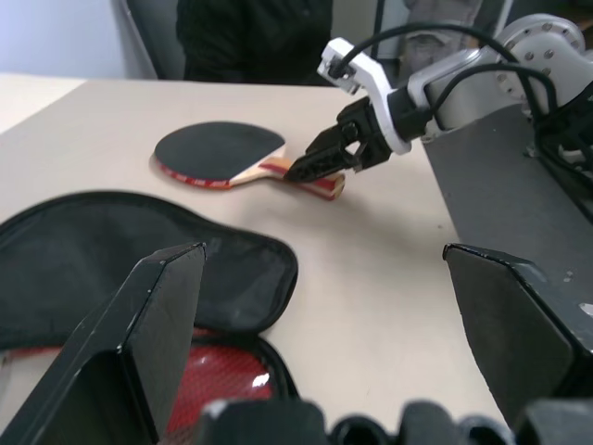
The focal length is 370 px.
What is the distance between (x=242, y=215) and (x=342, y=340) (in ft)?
0.56

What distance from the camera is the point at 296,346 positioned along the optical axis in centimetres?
26.4

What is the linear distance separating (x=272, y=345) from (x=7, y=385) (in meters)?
0.18

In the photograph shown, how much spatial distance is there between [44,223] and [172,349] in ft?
1.17

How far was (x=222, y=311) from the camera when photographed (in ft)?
0.91

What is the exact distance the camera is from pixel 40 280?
0.30m

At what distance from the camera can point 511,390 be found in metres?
0.07

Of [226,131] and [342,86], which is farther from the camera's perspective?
[226,131]

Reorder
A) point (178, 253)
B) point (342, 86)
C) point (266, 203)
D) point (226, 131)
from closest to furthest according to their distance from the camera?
point (178, 253) → point (342, 86) → point (266, 203) → point (226, 131)

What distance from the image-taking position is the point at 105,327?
0.06 metres

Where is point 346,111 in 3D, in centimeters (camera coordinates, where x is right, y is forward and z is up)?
(4.5, 33.1, 10.4)

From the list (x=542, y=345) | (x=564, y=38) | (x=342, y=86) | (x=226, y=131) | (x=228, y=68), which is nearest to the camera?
(x=542, y=345)

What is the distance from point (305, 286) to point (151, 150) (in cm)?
30.7

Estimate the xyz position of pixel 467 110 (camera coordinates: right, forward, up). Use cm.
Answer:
(13.4, 28.3, 9.0)

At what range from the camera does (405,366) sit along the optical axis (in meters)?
0.25

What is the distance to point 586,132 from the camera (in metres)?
0.26

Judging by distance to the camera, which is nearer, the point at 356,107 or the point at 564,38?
the point at 564,38

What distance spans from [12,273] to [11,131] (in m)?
0.34

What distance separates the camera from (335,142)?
1.102 ft

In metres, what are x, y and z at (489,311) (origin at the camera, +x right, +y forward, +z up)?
(0.044, 0.082, -0.020)

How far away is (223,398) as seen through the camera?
22.7 cm

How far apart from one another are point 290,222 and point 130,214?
0.16 m

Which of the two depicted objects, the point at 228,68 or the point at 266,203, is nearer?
the point at 266,203
